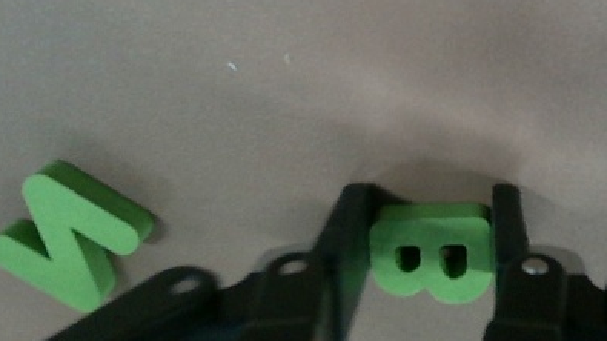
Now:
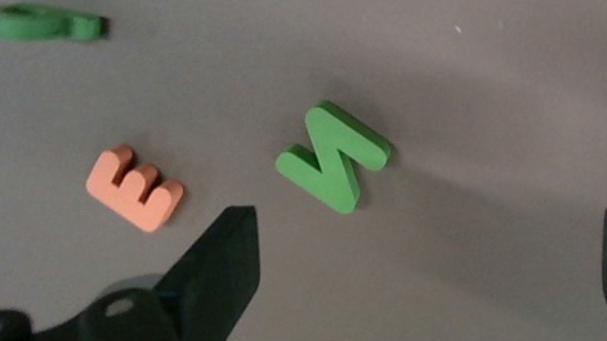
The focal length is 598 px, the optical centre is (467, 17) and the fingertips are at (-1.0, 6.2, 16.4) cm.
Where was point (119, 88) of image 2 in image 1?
out of view
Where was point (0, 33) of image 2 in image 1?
out of view
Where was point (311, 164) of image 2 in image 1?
[34, 249]
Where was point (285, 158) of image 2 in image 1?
out of view
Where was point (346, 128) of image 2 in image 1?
[80, 200]
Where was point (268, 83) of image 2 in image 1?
out of view
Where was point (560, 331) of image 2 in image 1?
out of view
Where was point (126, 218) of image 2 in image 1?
out of view
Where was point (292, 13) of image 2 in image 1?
[3, 45]
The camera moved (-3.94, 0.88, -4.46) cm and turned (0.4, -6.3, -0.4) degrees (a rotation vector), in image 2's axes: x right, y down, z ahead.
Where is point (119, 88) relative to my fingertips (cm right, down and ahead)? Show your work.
Match in image 1: out of view, so can't triangulate
Depth by eye ~ 21.8 cm
Right of the camera = (x - centre x) * depth / focal length = (119 - 467) * 21.8 / 598 = -12.7 cm
Down from the camera = (y - centre y) * depth / focal length = (88 - 17) * 21.8 / 598 = 2.6 cm
From the fingertips = (right, down, depth) - fingertips = (-12.7, 2.6, 21.8) - (-1.0, 6.2, 16.4) = (-11.7, -3.6, 5.4) cm
Between the fingers? no
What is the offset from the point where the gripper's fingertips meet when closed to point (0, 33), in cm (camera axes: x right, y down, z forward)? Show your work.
Match in image 1: out of view, so can't triangulate
Depth by eye ~ 19.4 cm
Right of the camera ~ -15.3 cm
Down from the camera ~ 0.5 cm
From the fingertips = (right, down, depth) - fingertips = (-15.3, 0.5, 19.4) - (-1.0, 6.2, 16.4) = (-14.3, -5.7, 3.0) cm
Between the fingers? no
